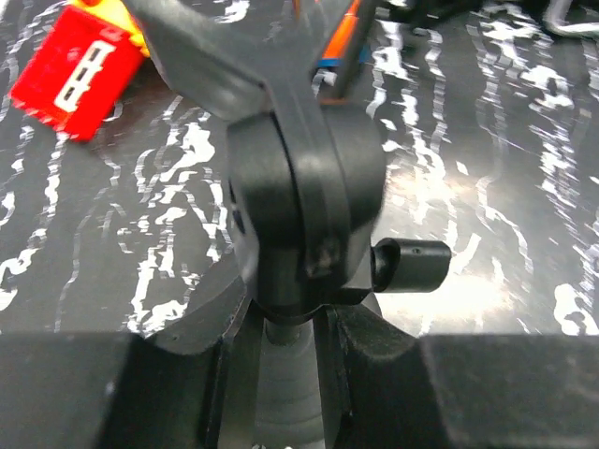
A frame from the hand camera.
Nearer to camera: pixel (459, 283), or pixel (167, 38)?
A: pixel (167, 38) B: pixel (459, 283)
A
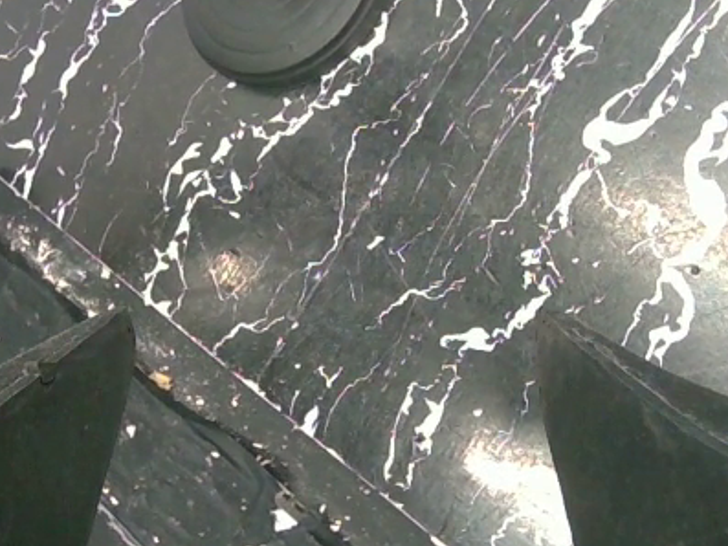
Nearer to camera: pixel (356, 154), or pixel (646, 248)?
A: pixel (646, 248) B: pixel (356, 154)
A
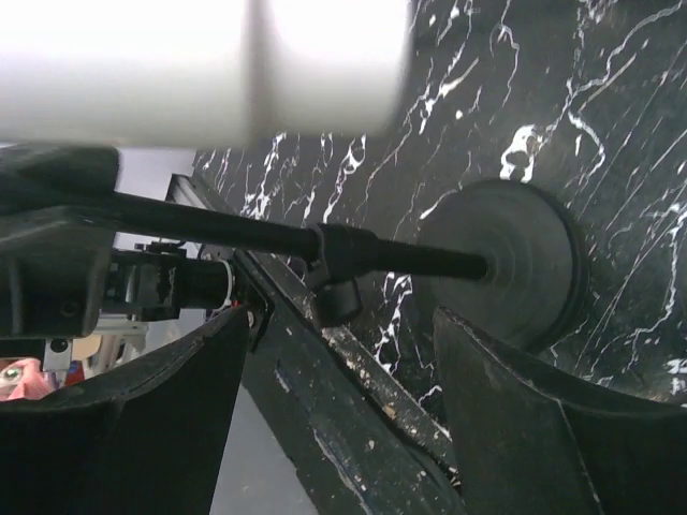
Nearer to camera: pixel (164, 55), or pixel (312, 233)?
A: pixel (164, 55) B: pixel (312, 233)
A
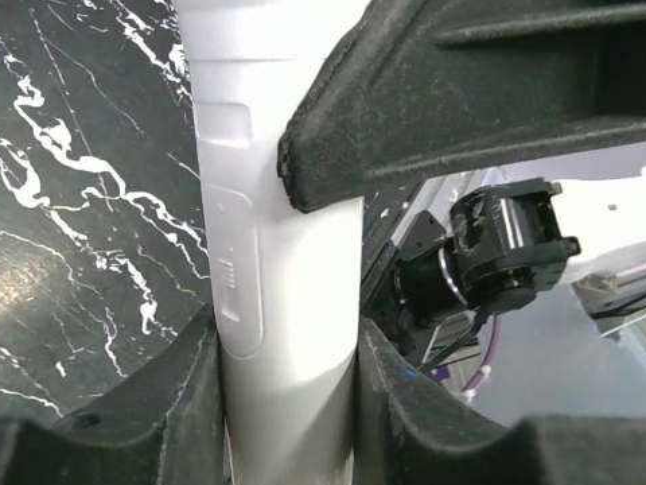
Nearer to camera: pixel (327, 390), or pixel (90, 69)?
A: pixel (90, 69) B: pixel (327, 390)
B
